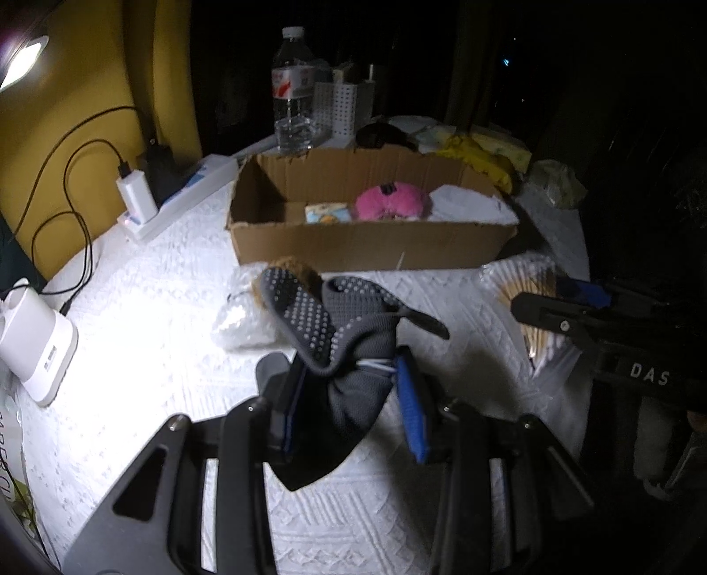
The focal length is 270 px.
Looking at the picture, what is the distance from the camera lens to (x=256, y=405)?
7.6 centimetres

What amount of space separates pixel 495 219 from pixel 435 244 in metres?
0.078

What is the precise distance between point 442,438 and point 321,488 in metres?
0.117

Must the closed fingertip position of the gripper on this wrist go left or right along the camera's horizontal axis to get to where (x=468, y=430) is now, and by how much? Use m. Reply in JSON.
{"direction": "right", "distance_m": 0.034}

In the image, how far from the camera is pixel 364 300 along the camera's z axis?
117 mm

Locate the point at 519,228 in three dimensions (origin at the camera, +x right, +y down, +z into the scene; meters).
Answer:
(0.244, -0.083, 0.333)

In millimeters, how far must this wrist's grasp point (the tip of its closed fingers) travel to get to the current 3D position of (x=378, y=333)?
29

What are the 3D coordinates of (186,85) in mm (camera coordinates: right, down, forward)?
(-216, -262, 230)

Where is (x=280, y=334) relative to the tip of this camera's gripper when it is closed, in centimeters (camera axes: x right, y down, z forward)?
(-5.5, 0.3, 7.2)

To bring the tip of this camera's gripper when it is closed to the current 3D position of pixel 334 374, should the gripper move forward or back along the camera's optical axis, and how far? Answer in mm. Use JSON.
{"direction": "back", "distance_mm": 27}

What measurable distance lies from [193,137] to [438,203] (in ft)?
1.174

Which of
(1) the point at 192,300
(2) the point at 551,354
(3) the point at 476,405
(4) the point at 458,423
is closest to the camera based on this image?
(4) the point at 458,423

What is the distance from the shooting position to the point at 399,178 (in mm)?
305

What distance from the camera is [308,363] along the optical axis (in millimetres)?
101

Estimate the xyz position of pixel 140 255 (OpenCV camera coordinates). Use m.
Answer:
(-0.245, -0.035, 0.244)

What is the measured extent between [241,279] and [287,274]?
0.083 meters

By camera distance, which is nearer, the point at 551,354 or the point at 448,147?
the point at 551,354

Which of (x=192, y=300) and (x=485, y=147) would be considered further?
(x=485, y=147)

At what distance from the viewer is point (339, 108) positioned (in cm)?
42.5

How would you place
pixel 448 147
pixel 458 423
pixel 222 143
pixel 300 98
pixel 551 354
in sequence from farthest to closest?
pixel 222 143 > pixel 448 147 > pixel 300 98 > pixel 551 354 > pixel 458 423

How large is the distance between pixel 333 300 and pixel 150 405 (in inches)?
6.79

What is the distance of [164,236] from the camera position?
266 millimetres

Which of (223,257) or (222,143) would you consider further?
(222,143)

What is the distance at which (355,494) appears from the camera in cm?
13.4

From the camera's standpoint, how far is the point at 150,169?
0.233m

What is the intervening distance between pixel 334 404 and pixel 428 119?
582 millimetres

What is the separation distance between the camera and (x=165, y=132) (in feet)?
0.826
